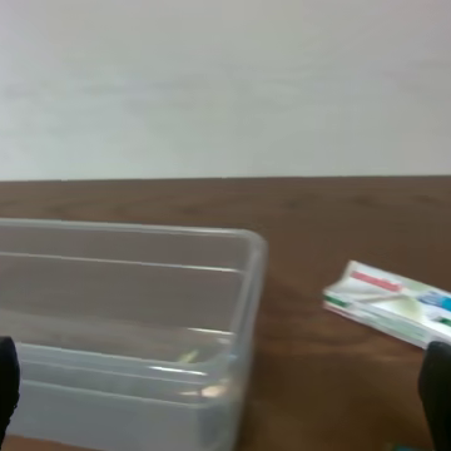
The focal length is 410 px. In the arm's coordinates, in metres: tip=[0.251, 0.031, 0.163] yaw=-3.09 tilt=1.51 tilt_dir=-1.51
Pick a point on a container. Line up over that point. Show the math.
Container: at (119, 300)
Going straight down, the gripper lands: below the image
Error right in the image ≈ -0.104 m
Error up in the image ≈ 0.213 m
Image right, in the arm's axes = (cos(yaw), sin(yaw)) = (cos(-3.09), sin(-3.09)) = (-0.999, -0.052)
Image up, in the arm's axes = (-sin(yaw), cos(yaw)) = (0.052, -0.999)
Move = error right × image right + error up × image up = -0.104 × (-0.999, -0.052) + 0.213 × (0.052, -0.999) = (0.115, -0.207) m
Target = tip + move = (0.251, 0.031) + (0.115, -0.207) = (0.366, -0.176) m
Distance to move = √(0.115² + (-0.207)²) = 0.237 m
Lined up before the move (within 0.02 m)? 0.237 ≥ 0.02, so no
